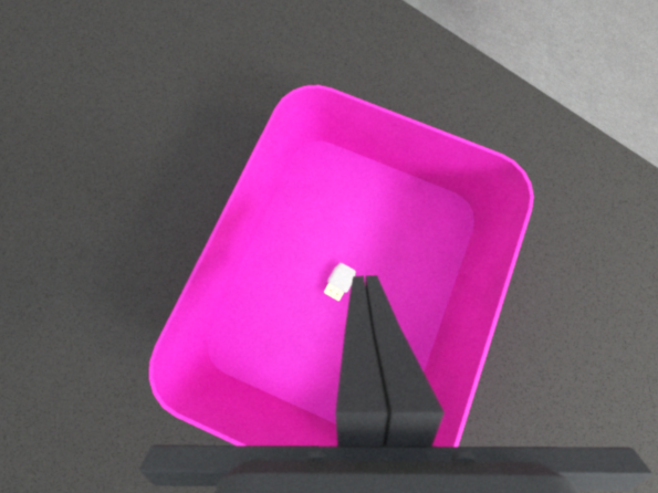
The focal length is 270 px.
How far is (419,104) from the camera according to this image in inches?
10.32

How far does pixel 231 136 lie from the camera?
258mm

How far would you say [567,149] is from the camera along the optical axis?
25.4cm

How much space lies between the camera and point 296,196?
9.70 inches

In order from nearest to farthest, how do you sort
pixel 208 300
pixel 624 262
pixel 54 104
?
pixel 208 300 < pixel 624 262 < pixel 54 104

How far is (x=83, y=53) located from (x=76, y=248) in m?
0.20

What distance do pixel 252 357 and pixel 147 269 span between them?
0.12 metres

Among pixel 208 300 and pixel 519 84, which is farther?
pixel 519 84

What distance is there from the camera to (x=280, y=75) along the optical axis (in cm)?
26.7

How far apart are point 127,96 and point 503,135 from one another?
1.211 feet

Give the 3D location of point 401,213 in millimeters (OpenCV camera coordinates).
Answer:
(66, -30, 243)

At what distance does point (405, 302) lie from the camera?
0.762ft

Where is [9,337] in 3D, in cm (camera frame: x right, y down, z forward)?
(-27.0, 7.7, 23.4)

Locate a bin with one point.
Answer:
(361, 217)

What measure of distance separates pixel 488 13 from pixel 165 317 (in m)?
1.41

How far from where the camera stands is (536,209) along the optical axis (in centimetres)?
24.6

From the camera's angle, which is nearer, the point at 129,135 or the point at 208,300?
the point at 208,300

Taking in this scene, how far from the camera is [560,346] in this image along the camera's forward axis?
229mm

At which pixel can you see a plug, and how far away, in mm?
(340, 281), 226 mm
